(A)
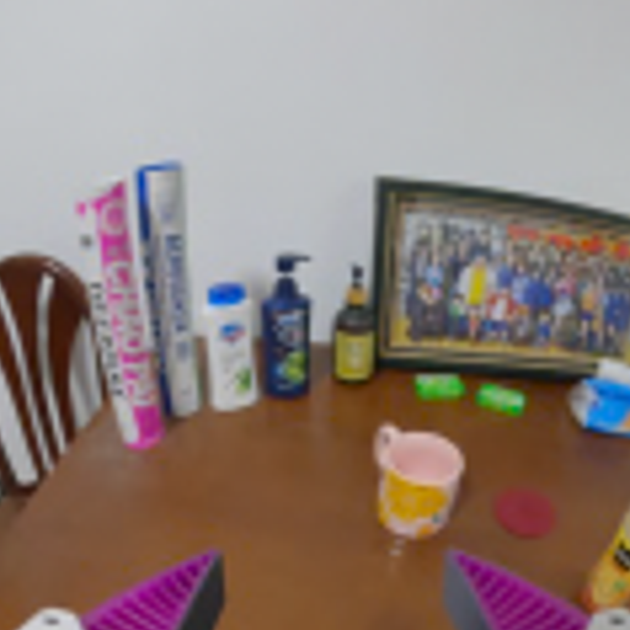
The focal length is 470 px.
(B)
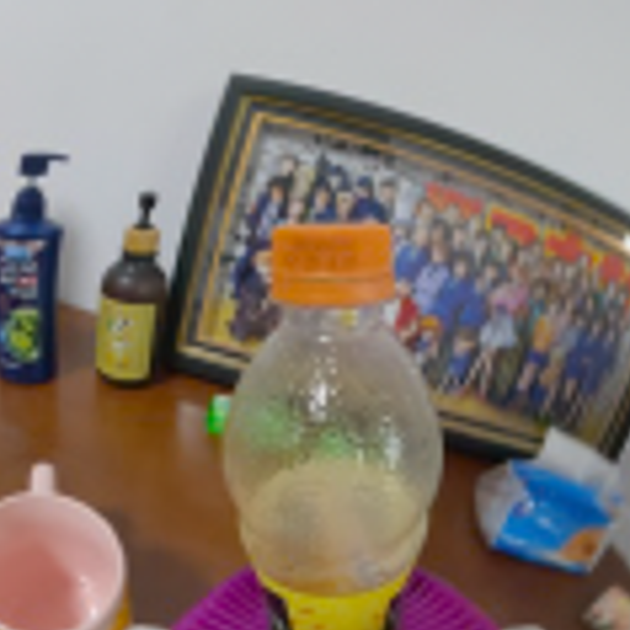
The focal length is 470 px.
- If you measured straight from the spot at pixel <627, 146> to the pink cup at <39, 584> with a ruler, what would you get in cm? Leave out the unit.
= 76.5
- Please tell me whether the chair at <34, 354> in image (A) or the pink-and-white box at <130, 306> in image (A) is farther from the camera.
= chair
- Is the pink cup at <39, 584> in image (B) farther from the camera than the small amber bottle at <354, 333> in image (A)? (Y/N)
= N
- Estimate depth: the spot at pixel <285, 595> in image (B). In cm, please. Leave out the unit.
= 9.7
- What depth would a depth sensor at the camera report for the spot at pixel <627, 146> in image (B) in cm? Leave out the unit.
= 49.4
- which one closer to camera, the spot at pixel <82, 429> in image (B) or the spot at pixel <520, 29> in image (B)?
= spot at pixel <82, 429> in image (B)
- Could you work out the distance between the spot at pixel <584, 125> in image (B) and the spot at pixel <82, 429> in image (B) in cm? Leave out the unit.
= 68.6
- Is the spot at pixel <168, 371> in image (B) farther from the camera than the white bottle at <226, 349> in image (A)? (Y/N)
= N
